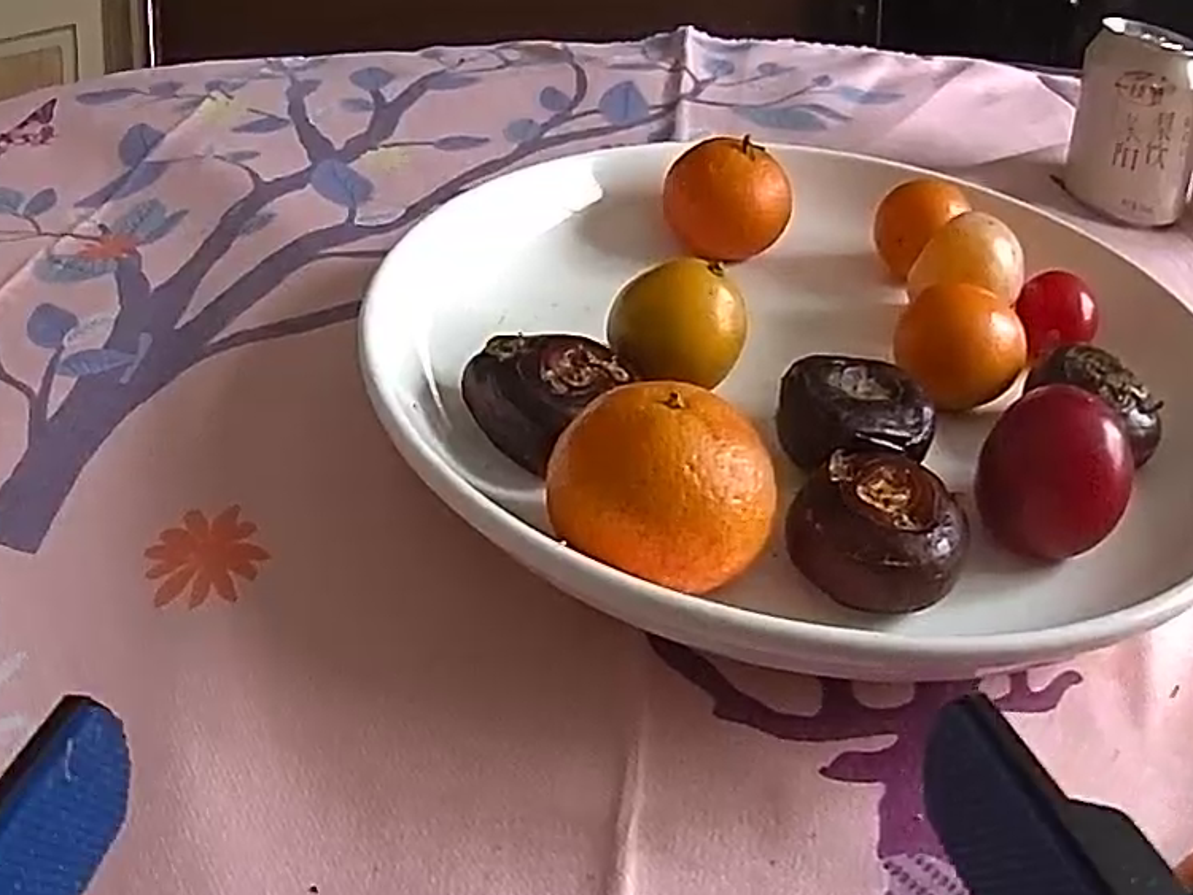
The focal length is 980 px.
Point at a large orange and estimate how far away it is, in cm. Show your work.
Pixel: (656, 484)
Endpoints: (562, 437), (772, 525)
Span in the image = √((772 - 562)² + (525 - 437)²) = 228 px
Actual span ≈ 4.6 cm
Depth = focal length × actual span / span in the image = 980 × 4.6 / 228 = 19.8 cm
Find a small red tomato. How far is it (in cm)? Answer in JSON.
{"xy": [1061, 312], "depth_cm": 27.2}
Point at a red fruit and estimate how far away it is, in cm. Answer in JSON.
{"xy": [1053, 469], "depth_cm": 19.9}
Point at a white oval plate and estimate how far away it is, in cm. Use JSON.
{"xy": [540, 247], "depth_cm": 32.3}
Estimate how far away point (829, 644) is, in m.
0.159
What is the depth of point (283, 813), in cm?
17.6
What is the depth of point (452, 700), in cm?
19.8
